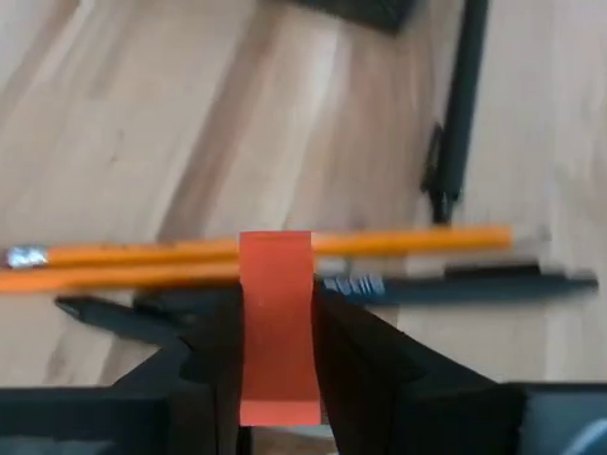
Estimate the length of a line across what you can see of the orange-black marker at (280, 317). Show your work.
Real size: about 4.5 cm
Endpoints: (280, 233), (280, 424)
Size in the image = 424 - 233 = 191 px
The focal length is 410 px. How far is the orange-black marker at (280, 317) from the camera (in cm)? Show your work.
Distance from the camera = focal length * real size / size in the image = 410 * 4.5 / 191 = 9.7 cm
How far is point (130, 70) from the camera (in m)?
0.18
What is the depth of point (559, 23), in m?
0.17
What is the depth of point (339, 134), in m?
0.16
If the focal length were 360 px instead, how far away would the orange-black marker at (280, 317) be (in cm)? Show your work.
Distance from the camera = focal length * real size / size in the image = 360 * 4.5 / 191 = 8.5 cm
